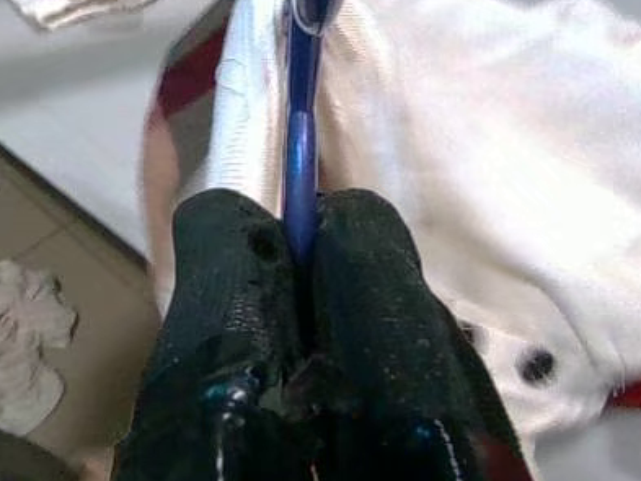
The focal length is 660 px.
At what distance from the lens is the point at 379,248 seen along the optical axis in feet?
0.26

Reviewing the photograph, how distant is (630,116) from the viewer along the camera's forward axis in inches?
10.10

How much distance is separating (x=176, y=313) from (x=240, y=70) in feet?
0.21

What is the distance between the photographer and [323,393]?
0.218 ft

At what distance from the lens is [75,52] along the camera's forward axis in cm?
50.4

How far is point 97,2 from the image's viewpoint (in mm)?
546

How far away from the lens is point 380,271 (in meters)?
0.07

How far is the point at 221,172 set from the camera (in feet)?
0.38

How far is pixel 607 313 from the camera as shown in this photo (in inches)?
9.44

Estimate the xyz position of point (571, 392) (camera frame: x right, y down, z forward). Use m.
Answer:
(0.092, 0.055, 0.260)

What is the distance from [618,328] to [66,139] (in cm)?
34.6

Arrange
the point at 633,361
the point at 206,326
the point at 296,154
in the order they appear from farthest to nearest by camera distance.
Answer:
the point at 633,361, the point at 296,154, the point at 206,326

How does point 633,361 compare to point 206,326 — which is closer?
point 206,326

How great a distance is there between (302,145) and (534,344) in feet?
0.57

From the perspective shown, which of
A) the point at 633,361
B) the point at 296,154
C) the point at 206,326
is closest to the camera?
the point at 206,326

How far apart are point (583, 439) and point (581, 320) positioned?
0.09 metres

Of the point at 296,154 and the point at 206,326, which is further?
the point at 296,154

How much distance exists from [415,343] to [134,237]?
1.071 ft

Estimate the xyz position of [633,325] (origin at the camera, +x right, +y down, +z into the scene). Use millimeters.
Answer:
(107, 29, 243)

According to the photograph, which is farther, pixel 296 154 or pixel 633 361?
pixel 633 361

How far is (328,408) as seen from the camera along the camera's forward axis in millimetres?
66

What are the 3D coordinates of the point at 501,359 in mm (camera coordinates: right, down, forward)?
(63, 42, 246)

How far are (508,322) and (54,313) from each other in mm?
1052
